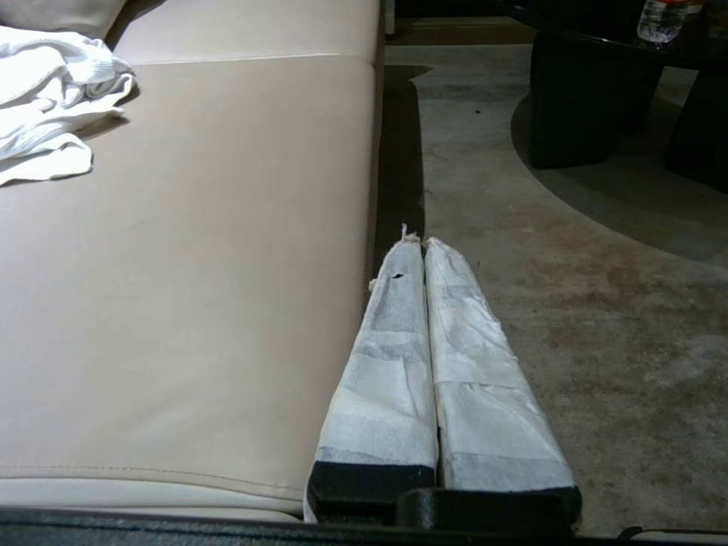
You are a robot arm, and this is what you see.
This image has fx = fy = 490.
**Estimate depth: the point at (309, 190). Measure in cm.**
Somewhere near 55 cm.

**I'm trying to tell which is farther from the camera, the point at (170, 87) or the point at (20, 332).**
That would be the point at (170, 87).

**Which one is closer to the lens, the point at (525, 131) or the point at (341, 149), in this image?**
Looks like the point at (341, 149).

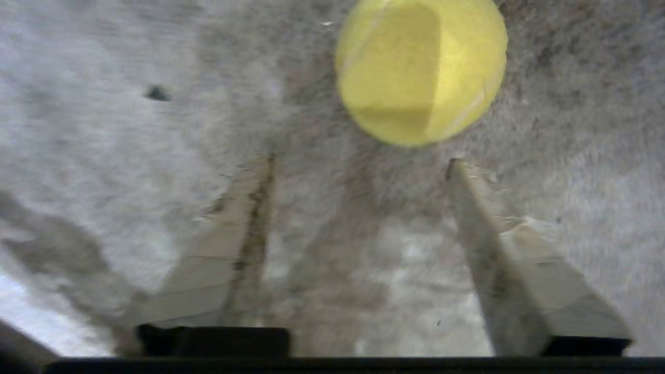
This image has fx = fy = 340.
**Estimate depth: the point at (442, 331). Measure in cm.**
Somewhere near 29 cm.

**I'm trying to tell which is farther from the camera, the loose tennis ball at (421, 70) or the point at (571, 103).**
That would be the point at (571, 103).

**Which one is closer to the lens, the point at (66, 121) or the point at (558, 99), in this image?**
Looks like the point at (558, 99).

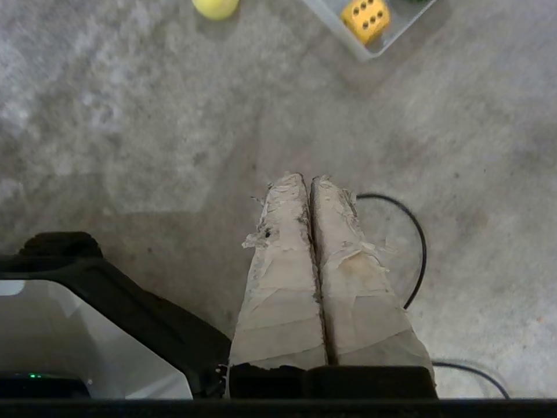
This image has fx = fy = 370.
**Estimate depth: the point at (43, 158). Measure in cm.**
Somewhere near 57 cm.

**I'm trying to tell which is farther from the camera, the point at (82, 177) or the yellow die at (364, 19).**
That would be the point at (82, 177).

